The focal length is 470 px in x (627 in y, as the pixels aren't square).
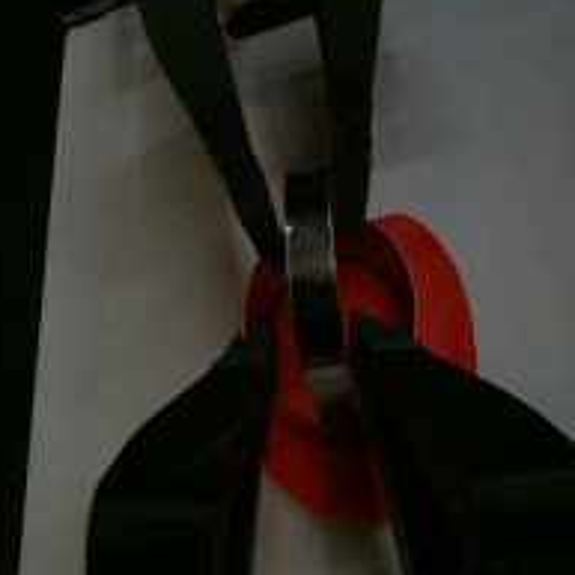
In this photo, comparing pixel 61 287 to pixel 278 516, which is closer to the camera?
pixel 278 516

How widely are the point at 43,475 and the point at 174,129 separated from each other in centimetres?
12.4

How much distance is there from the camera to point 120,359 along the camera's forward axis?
0.183 metres

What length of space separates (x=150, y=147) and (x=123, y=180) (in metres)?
0.017

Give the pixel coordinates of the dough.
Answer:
[421, 275]

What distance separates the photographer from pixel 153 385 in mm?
177

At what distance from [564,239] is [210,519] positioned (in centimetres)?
14.7

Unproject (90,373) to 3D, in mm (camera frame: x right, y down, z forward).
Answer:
(-78, 26, 184)

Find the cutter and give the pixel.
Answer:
(311, 227)

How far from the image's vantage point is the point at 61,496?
0.170m

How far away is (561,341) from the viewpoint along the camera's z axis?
15.2 centimetres

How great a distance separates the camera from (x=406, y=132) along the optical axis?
19.1 cm

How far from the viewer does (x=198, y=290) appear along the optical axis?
0.612 ft

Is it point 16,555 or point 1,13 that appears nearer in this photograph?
point 16,555

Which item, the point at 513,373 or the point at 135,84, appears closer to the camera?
the point at 513,373

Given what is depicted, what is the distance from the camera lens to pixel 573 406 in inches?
5.70

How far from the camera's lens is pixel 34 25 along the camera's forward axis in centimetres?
26.6

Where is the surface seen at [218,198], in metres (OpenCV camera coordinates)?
(-0.029, -0.028, 0.199)

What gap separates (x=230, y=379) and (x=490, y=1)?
0.177 meters
